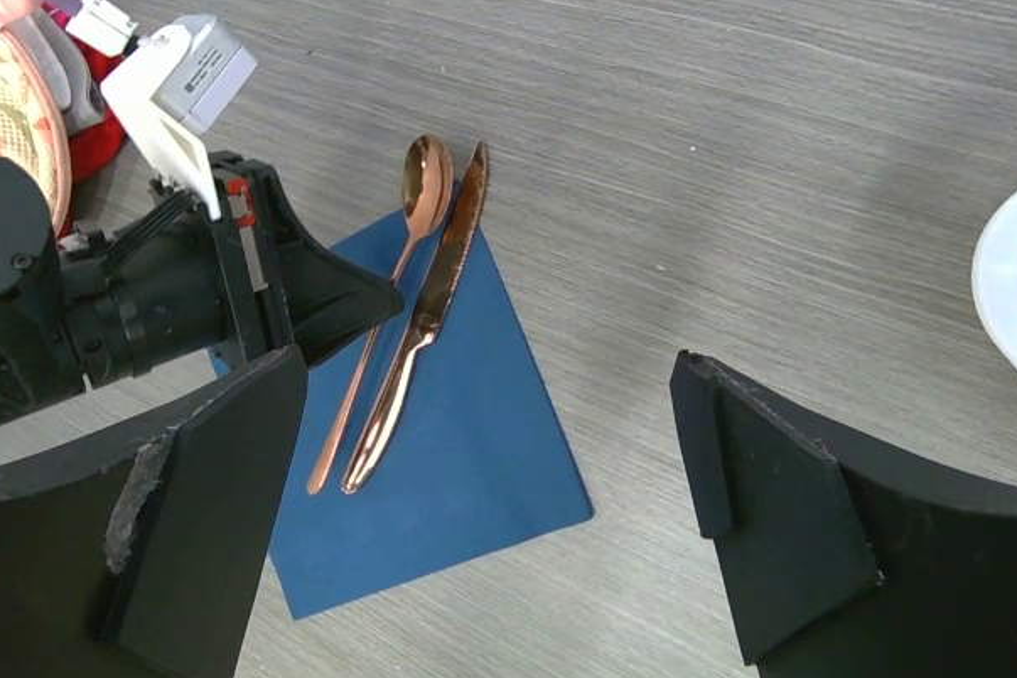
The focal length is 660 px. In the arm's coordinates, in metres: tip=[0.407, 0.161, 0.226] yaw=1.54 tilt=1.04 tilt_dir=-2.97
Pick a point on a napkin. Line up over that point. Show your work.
Napkin: at (476, 478)
Spot straight below the gripper: (621, 378)
Offset right in the image ~ -0.081 m
Offset up in the image ~ -0.056 m
Image right, in the arm's axes = (cos(yaw), sin(yaw)) = (cos(1.54), sin(1.54)) = (0.031, 1.000)
Image up, in the arm's axes = (-sin(yaw), cos(yaw)) = (-1.000, 0.031)
Move = offset right * image right + offset up * image up = -0.081 * (0.031, 1.000) + (-0.056) * (-1.000, 0.031) = (0.053, -0.083) m
New position = tip + move = (0.407, 0.161) + (0.053, -0.083) = (0.460, 0.078) m
Distance to move = sqrt(0.053**2 + (-0.083)**2) = 0.098 m
Already lined up (within 0.02 m)? 0.098 >= 0.02, so no
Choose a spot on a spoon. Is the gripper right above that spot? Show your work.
Spoon: at (427, 164)
Spot straight below the gripper: (621, 378)
Offset right in the image ~ -0.098 m
Offset up in the image ~ 0.113 m
Image right, in the arm's axes = (cos(yaw), sin(yaw)) = (cos(1.54), sin(1.54)) = (0.031, 1.000)
Image up, in the arm's axes = (-sin(yaw), cos(yaw)) = (-1.000, 0.031)
Move = offset right * image right + offset up * image up = -0.098 * (0.031, 1.000) + 0.113 * (-1.000, 0.031) = (-0.116, -0.094) m
New position = tip + move = (0.407, 0.161) + (-0.116, -0.094) = (0.291, 0.067) m
Distance to move = sqrt((-0.116)**2 + (-0.094)**2) = 0.149 m
Lined up (within 0.02 m)? 0.149 >= 0.02, so no
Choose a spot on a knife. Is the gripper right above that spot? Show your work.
Knife: at (442, 275)
Spot straight below the gripper: (621, 378)
Offset right in the image ~ -0.100 m
Offset up in the image ~ 0.057 m
Image right, in the arm's axes = (cos(yaw), sin(yaw)) = (cos(1.54), sin(1.54)) = (0.031, 1.000)
Image up, in the arm's axes = (-sin(yaw), cos(yaw)) = (-1.000, 0.031)
Move = offset right * image right + offset up * image up = -0.100 * (0.031, 1.000) + 0.057 * (-1.000, 0.031) = (-0.060, -0.098) m
New position = tip + move = (0.407, 0.161) + (-0.060, -0.098) = (0.347, 0.063) m
Distance to move = sqrt((-0.060)**2 + (-0.098)**2) = 0.115 m
Lined up (within 0.02 m)? 0.115 >= 0.02, so no
